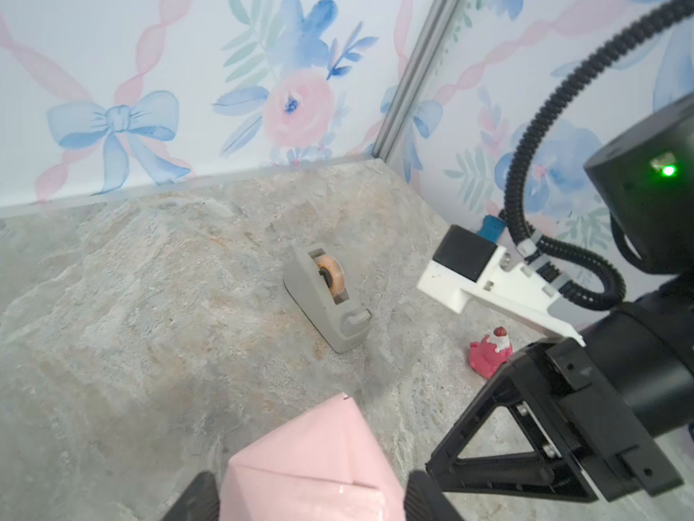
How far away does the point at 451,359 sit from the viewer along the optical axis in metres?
0.449

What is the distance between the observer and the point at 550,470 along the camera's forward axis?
0.602 feet

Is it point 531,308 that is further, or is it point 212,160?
point 212,160

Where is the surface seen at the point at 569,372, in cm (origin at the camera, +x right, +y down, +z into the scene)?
(10.3, 5.0, 17.2)

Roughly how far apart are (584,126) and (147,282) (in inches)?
24.23

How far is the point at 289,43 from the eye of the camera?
0.498 metres

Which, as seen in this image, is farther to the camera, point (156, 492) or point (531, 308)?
point (156, 492)

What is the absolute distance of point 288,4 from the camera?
0.465 m

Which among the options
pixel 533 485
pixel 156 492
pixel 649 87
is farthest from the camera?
pixel 649 87

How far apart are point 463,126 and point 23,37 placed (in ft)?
2.023

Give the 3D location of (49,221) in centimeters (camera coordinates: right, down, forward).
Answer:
(-33.0, -4.0, 36.6)

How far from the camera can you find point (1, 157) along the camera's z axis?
1.136 feet

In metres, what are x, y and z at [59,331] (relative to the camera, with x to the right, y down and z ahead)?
(-0.263, 0.060, 0.297)

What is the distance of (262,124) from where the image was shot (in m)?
0.548

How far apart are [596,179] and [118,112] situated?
0.461 m

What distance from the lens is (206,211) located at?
464 millimetres

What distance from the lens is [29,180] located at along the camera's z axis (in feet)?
1.230

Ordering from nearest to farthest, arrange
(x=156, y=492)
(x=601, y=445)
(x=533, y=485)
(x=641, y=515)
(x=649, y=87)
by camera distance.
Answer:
(x=601, y=445)
(x=533, y=485)
(x=156, y=492)
(x=641, y=515)
(x=649, y=87)

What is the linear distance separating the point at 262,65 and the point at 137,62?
162 mm

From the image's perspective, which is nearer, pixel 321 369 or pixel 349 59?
pixel 321 369

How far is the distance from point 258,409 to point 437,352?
0.235 m

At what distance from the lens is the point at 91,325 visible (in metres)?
0.310

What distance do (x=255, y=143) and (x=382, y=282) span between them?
287 millimetres
